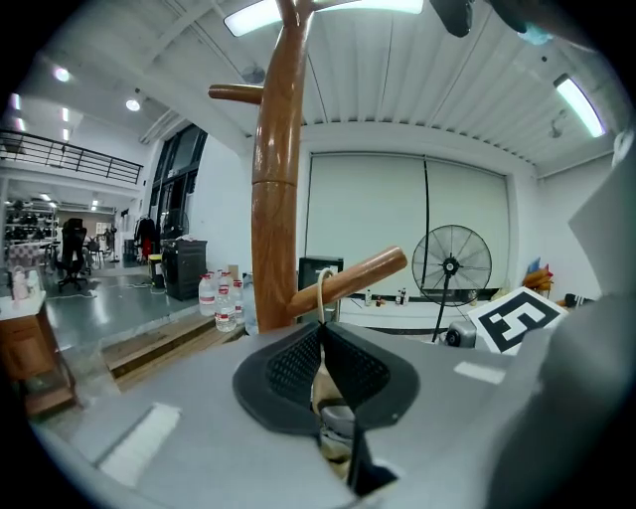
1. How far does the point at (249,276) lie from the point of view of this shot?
Measured from the camera, the point at (249,276) is 152.6 cm away.
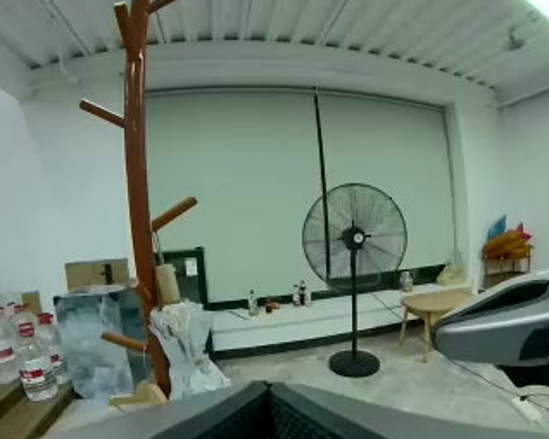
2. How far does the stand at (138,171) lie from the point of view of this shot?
Measured from the camera, the stand at (138,171) is 36.9 cm away.
